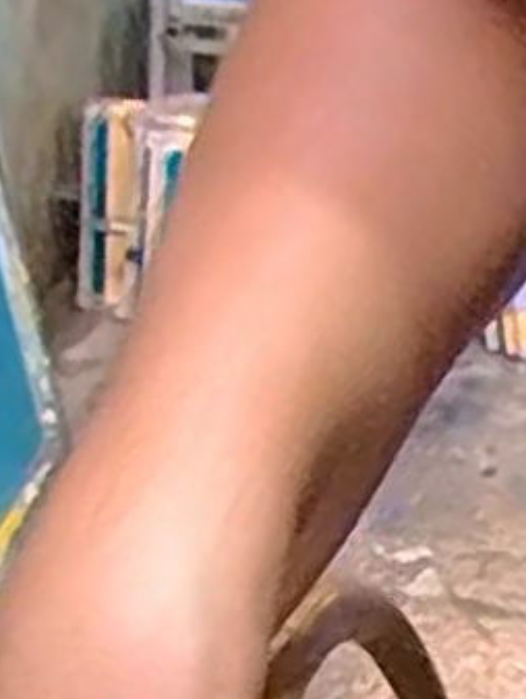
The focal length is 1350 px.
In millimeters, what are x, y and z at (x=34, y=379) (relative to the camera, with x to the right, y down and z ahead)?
(-353, 47, 2075)

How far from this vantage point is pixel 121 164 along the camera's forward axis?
2935mm

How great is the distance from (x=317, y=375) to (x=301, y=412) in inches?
0.40

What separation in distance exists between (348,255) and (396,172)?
2.4 centimetres

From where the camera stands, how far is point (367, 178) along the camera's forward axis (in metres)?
0.277

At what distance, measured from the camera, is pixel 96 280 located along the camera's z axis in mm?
2887

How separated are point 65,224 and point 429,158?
2.682 m

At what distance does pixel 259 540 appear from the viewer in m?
0.220

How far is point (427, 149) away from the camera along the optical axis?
28.4cm

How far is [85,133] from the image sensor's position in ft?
9.491

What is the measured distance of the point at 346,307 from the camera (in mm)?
261

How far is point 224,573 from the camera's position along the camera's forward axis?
212mm

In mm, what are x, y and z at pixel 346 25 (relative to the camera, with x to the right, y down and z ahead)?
(18, -70, 300)

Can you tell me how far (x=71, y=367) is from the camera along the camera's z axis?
8.290 ft

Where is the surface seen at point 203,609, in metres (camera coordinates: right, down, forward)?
(-0.009, 0.040, 0.206)
